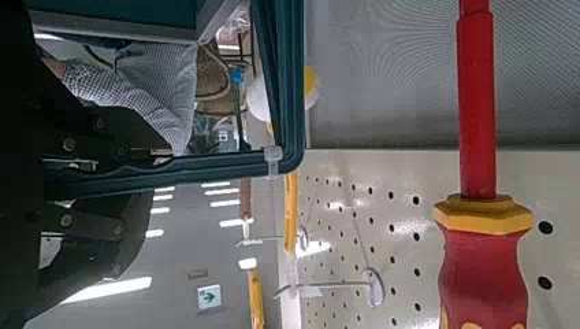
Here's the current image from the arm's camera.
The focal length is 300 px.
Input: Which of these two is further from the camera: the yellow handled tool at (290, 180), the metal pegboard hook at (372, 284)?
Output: the metal pegboard hook
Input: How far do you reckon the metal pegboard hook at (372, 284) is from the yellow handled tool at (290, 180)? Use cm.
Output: about 13.7 cm
